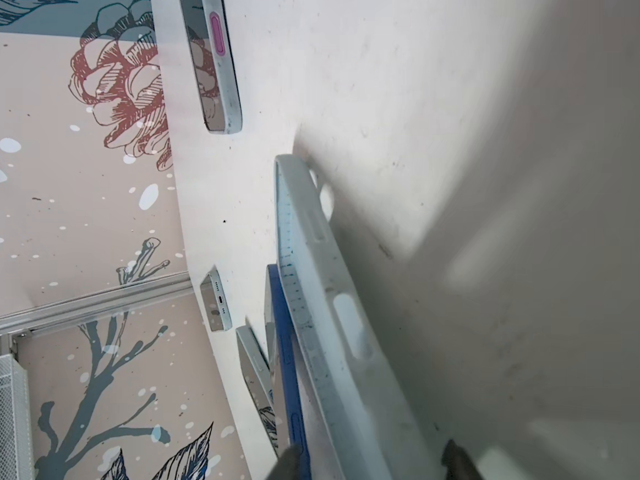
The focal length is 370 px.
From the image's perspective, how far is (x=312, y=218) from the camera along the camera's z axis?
13.7 centimetres

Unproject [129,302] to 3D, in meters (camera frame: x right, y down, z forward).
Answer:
(-0.425, 0.136, 0.913)

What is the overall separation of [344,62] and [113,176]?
0.660 meters

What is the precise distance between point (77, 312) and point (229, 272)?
62.7 centimetres

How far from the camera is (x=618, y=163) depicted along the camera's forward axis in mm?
56

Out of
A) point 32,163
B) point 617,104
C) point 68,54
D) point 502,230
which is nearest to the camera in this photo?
point 617,104

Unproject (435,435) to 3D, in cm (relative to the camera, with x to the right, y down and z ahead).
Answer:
(4.1, 6.4, 12.2)

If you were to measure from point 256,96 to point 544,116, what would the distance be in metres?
0.176

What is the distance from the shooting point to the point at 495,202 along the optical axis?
0.081 metres

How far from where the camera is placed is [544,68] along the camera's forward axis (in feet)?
0.213

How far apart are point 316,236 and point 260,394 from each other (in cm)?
25.6

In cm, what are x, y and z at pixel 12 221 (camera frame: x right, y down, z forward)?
(-49.0, -2.6, 68.3)

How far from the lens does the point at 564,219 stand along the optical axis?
0.219ft

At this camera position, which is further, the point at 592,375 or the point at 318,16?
the point at 318,16

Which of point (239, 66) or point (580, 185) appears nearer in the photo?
point (580, 185)

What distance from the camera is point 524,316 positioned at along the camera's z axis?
8.0 centimetres

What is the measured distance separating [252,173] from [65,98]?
1.471ft

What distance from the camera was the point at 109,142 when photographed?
636 mm

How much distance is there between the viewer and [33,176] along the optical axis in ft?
2.090

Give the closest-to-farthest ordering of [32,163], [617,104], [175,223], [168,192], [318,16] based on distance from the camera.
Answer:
[617,104], [318,16], [32,163], [168,192], [175,223]

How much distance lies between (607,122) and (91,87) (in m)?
0.643

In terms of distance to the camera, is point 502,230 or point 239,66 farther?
point 239,66

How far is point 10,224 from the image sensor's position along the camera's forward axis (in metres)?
0.686
